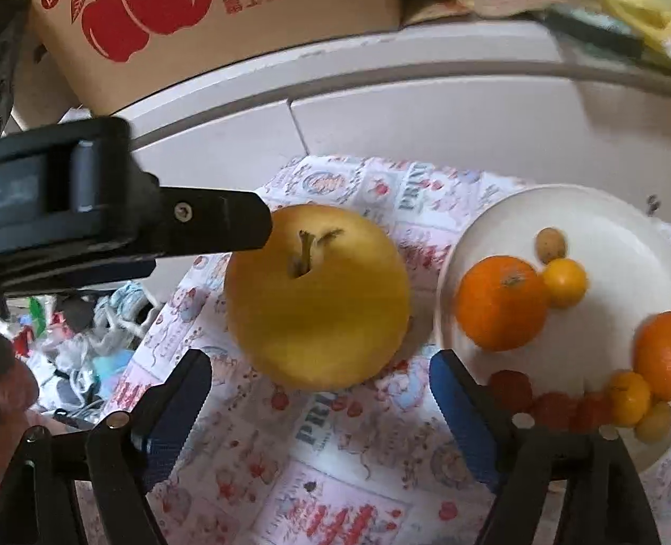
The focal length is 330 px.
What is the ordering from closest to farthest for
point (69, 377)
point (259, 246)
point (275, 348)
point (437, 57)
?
point (259, 246), point (275, 348), point (437, 57), point (69, 377)

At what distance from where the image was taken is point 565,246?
0.553 ft

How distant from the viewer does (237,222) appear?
9.3cm

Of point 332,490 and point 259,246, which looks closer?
point 259,246

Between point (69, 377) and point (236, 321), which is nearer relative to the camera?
point (236, 321)

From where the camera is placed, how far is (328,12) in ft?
0.67

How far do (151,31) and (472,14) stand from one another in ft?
1.03

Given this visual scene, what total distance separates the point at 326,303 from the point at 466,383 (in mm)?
62

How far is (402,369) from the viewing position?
6.85 inches

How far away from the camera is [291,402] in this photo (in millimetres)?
178

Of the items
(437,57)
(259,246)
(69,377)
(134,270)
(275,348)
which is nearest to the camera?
(259,246)

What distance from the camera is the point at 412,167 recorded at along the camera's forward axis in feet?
0.85

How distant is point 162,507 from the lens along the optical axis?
14.9cm

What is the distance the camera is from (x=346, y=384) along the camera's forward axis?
14.4 cm

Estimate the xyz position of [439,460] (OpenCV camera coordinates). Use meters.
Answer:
(0.054, 0.097, 0.142)

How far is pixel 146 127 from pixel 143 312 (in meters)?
0.48

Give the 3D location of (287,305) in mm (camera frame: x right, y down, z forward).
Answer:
(-19, 13, 129)

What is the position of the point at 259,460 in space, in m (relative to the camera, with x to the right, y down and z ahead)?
(-0.042, 0.108, 0.161)

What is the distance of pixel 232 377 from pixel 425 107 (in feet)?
0.87

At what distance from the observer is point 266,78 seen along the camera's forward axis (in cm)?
23.9

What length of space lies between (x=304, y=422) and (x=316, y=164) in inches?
8.71

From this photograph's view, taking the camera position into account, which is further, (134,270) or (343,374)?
(134,270)

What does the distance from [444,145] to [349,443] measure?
0.872ft
